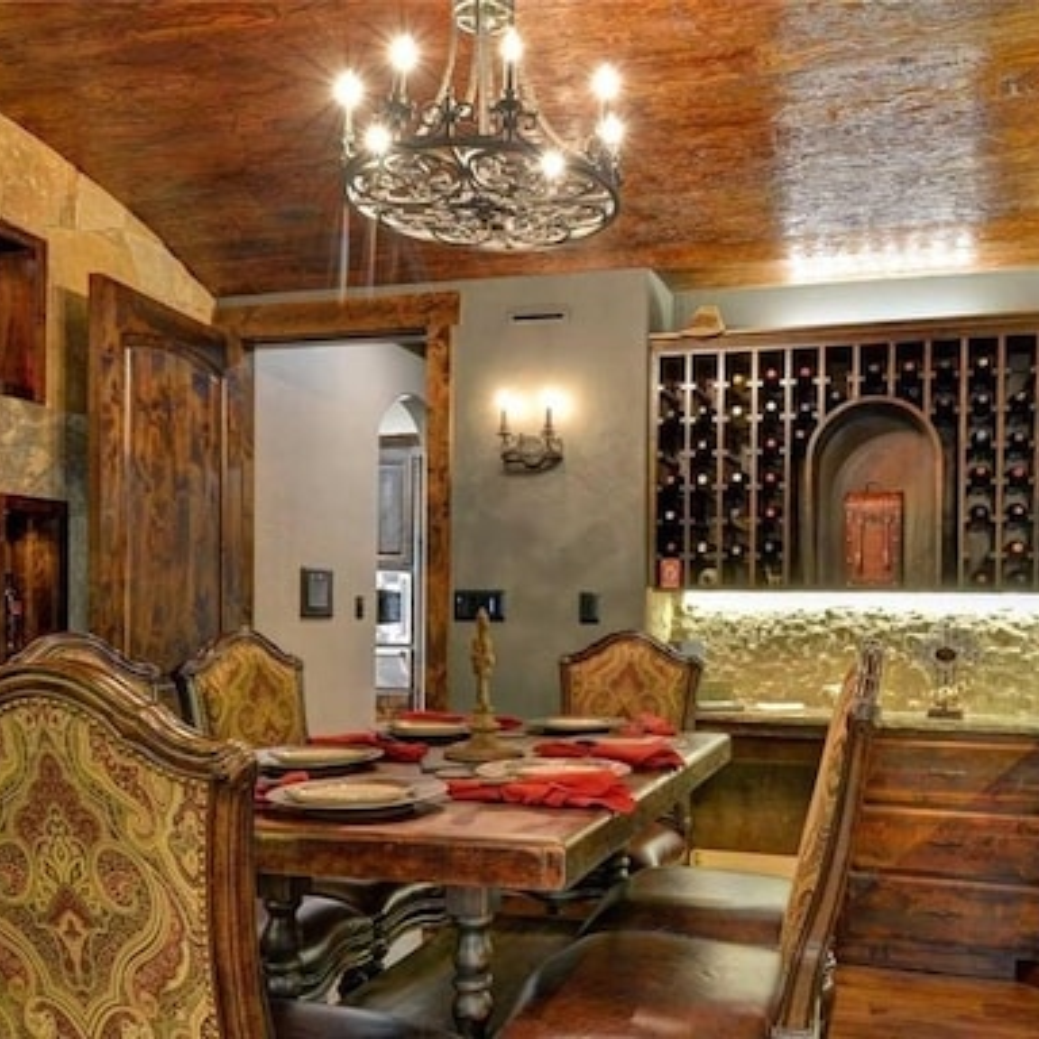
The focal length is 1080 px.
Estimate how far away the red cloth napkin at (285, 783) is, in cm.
226.5
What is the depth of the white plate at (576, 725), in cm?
308.2
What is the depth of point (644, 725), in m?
3.045
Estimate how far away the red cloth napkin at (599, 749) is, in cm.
259.0
